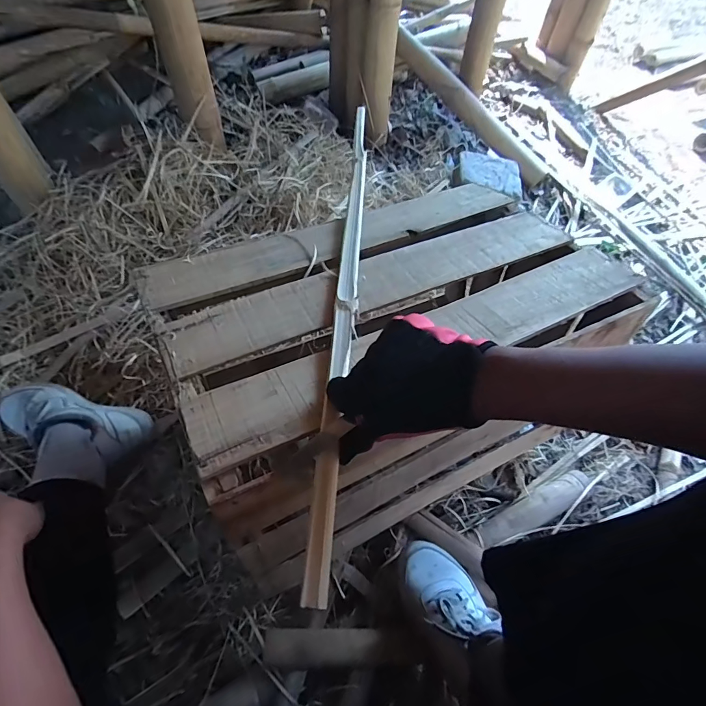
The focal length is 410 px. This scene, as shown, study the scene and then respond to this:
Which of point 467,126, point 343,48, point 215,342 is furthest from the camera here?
point 467,126

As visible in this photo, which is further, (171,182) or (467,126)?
(467,126)

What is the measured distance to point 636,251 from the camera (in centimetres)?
113.4

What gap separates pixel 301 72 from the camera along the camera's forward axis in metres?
1.387

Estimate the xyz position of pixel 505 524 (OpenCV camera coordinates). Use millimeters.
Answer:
(270, 304, 721)

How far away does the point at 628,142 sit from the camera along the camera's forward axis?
4.933 ft

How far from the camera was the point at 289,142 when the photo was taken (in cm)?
115.8

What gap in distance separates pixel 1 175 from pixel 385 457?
1.003 metres

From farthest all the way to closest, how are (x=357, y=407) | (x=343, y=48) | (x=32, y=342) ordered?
(x=343, y=48) > (x=32, y=342) > (x=357, y=407)

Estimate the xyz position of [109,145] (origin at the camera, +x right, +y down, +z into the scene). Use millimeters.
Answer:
(-676, -577, 1129)

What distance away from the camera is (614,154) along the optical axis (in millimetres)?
1456

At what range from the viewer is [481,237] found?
1.966 ft

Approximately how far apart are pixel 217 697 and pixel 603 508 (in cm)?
73.0

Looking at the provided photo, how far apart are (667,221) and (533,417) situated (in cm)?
138.2

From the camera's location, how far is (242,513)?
35.8cm

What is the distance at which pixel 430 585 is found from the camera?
57.5 cm

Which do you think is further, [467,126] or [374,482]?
[467,126]

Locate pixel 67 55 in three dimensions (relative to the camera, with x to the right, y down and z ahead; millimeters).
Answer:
(-769, -802, 1096)

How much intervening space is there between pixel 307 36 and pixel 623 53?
1778mm

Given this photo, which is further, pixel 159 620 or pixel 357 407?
pixel 159 620

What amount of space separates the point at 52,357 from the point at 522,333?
86.8 centimetres

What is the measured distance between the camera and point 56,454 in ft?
1.998

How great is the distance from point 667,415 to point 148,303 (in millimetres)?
517
